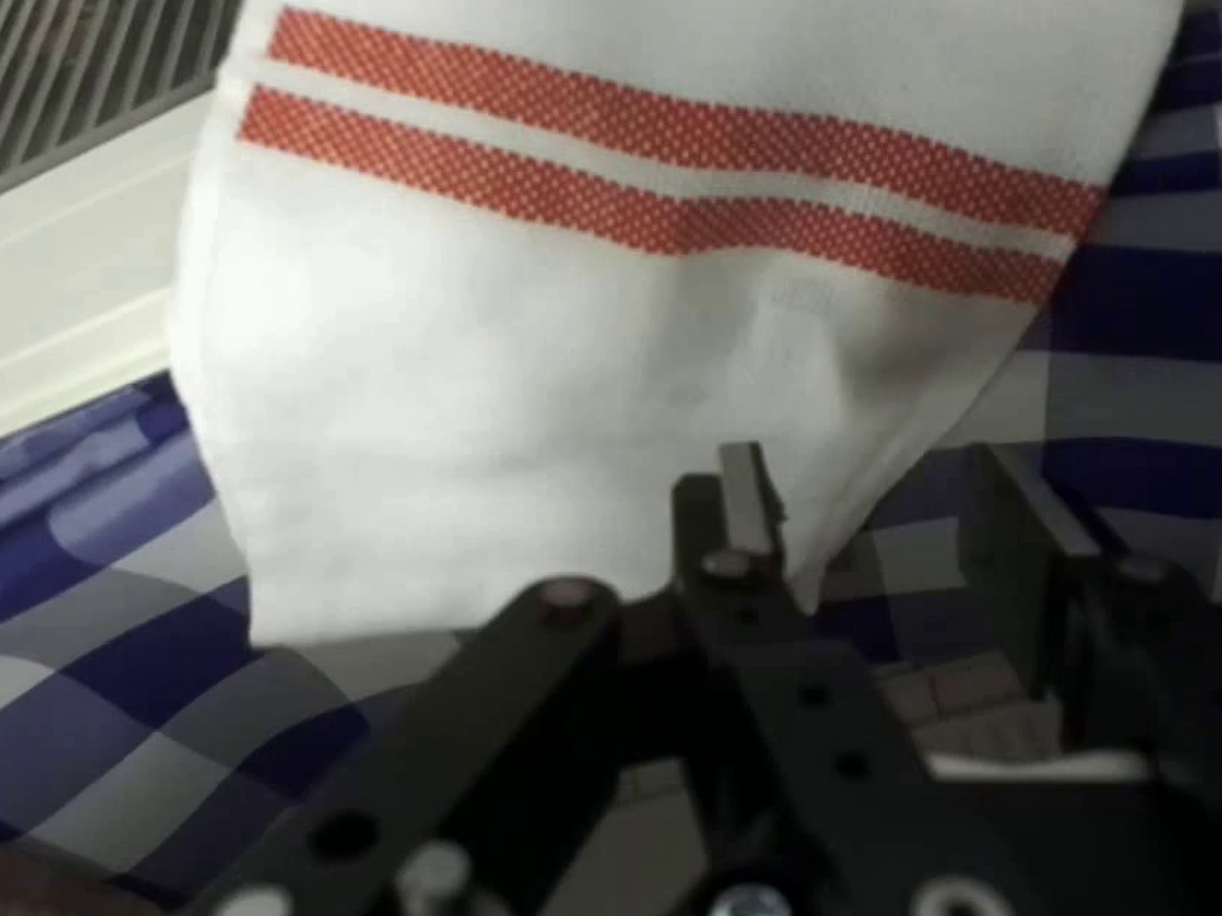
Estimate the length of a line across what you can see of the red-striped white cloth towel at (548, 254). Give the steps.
Real span ≈ 15.4 cm
Edges: (181, 254), (1068, 254)
Span in the image = 1068 − 181 = 887 px
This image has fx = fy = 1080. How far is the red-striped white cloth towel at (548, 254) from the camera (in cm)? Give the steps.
Depth = focal length × real span ÷ span in the image = 1080 × 15.4 ÷ 887 = 18.8 cm
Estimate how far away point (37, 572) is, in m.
0.240
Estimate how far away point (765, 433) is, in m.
0.199
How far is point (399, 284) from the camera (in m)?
0.186
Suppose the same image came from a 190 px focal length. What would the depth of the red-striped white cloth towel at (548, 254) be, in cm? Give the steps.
Depth = focal length × real span ÷ span in the image = 190 × 15.4 ÷ 887 = 3.3 cm
